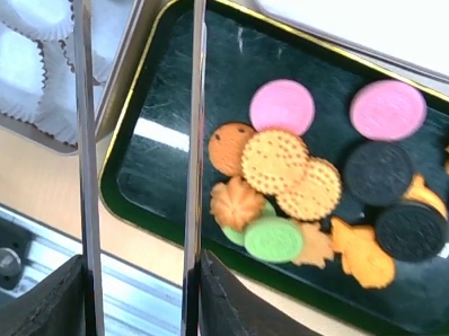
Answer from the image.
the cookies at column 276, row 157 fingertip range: 8 in
